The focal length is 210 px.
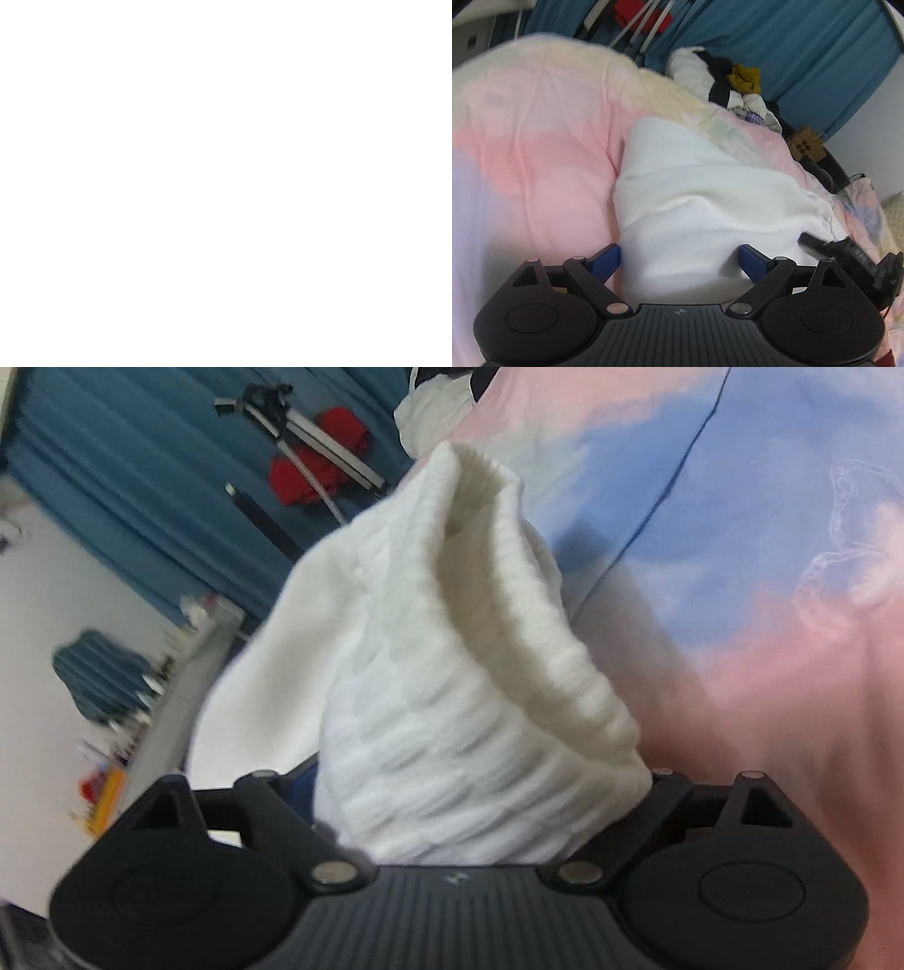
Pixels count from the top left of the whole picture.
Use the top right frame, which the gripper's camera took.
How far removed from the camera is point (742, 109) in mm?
1101

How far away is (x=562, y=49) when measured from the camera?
328 mm

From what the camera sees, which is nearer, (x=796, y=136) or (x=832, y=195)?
(x=832, y=195)

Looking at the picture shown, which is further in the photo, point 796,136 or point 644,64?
point 796,136

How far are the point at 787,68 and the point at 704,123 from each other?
1.459 meters

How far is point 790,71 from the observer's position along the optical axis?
1.342 meters

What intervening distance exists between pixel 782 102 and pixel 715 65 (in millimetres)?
787

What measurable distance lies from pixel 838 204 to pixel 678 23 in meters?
1.512

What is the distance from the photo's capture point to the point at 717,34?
1159mm

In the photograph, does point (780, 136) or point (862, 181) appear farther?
point (862, 181)

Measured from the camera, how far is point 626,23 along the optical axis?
1014 millimetres

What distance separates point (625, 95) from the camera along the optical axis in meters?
0.367

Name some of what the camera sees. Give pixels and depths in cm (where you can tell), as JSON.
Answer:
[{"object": "pink-and-blue bedspread", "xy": [537, 141]}, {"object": "teal curtain", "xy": [805, 57], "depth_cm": 121.6}, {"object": "white knit garment", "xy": [706, 203]}]

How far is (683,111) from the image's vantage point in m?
0.468

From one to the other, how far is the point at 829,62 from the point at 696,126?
175.7 centimetres

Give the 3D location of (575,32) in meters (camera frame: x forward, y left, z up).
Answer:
(1.014, 0.741, 1.167)

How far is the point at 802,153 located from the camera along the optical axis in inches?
63.02

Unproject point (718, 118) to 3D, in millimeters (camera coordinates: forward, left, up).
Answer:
(539, -103, 215)
